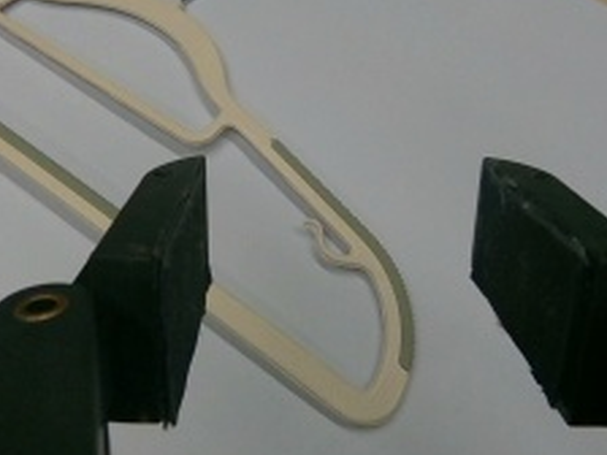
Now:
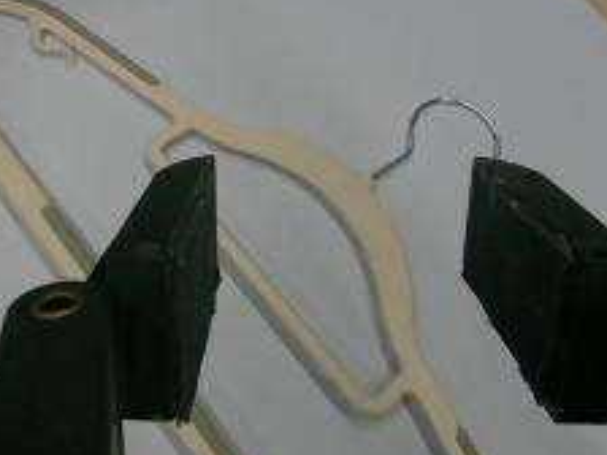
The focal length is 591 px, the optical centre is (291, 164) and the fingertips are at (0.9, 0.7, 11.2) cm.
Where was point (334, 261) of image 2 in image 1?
[157, 60]
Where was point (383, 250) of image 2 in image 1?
[198, 44]
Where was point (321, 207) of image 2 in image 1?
[144, 30]
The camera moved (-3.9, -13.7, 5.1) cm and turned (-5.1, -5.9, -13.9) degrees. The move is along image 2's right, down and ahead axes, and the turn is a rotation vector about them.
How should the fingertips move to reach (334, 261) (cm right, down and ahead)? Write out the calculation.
Match in image 1: (157, 60)
Lens distortion: small
Without the rotation = (157, 60) rotated by (5.1, 5.9, 13.9) degrees = (252, -15)
Shift in y = -15 − 261 = -276 px
Pixels from centre = -15 − 164 = -179 px
Depth = (focal length × move down − pixels from centre × move ahead) ÷ shift = (591 × (-13.7) − (-179) × 5.1) ÷ (-276) = (-8096.7 − (-912.9)) ÷ (-276) = -7183.8 ÷ (-276) = 26.0 cm
Right of the camera = (x − centre x) × depth ÷ focal length = (334 − 291) × 26.0 ÷ 591 = 1.9 cm
Down from the camera = (y − centre y) × depth ÷ focal length = (261 − 164) × 26.0 ÷ 591 = 4.3 cm
From the fingertips = (right, down, depth) − fingertips = (1.9, 4.3, 26.0) − (0.9, 0.7, 11.2) = (1.0, 3.6, 14.8) cm
Would closing now pinch that exact spot? no
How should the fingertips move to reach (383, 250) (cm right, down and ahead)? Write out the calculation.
Match in image 1: (198, 44)
Lens distortion: small
Without the rotation = (198, 44) rotated by (5.1, 5.9, 13.9) degrees = (296, -22)
Shift in y = -22 − 250 = -272 px
Pixels from centre = -22 − 164 = -186 px
Depth = (focal length × move down − pixels from centre × move ahead) ÷ shift = (591 × (-13.7) − (-186) × 5.1) ÷ (-272) = (-8096.7 − (-948.6)) ÷ (-272) = -7148.1 ÷ (-272) = 26.3 cm
Right of the camera = (x − centre x) × depth ÷ focal length = (383 − 291) × 26.3 ÷ 591 = 4.1 cm
Down from the camera = (y − centre y) × depth ÷ focal length = (250 − 164) × 26.3 ÷ 591 = 3.8 cm
From the fingertips = (right, down, depth) − fingertips = (4.1, 3.8, 26.3) − (0.9, 0.7, 11.2) = (3.2, 3.1, 15.1) cm
Would closing now pinch that exact spot? no
